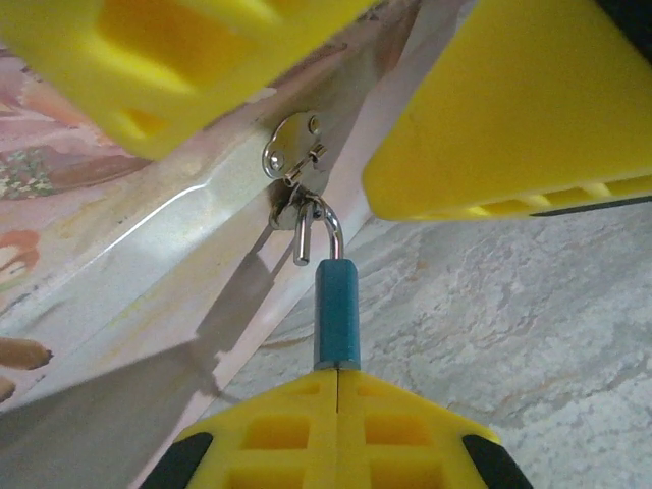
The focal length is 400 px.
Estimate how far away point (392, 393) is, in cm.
7.8
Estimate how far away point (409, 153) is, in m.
0.087
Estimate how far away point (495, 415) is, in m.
0.130
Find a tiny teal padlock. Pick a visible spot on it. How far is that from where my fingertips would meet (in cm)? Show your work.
Where the fingertips would meet: at (336, 395), depth ≈ 9.3 cm
Tiny teal padlock: at (336, 311), depth ≈ 9.6 cm
Ahead = object depth - fingertip depth = 9.6 - 9.3 = 0.3 cm
Right of the fingertips ≈ 0.0 cm
Down from the fingertips ≈ -1.9 cm
Straight-line distance = sqrt(ahead^2 + right^2 + down^2) = sqrt(0.3^2 + 0.0^2 + (-1.9)^2) = 1.9 cm
